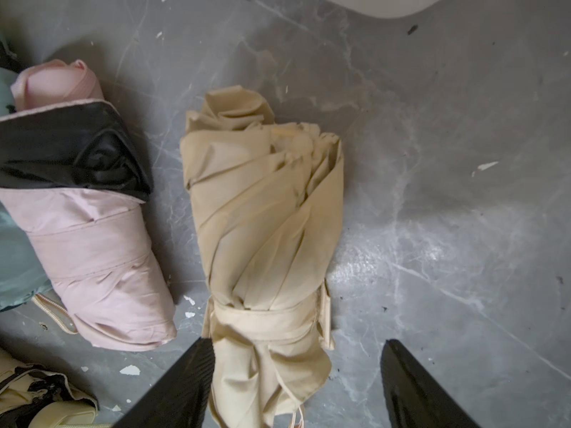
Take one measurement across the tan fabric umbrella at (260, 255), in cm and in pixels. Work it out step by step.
Actual size ≈ 6.1 cm
Edge pixels: (202, 262), (334, 247)
Size in the image = √((334 − 202)² + (262 − 247)²) = 133 px
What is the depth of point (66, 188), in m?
0.132
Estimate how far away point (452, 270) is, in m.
0.143
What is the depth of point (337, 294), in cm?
16.5
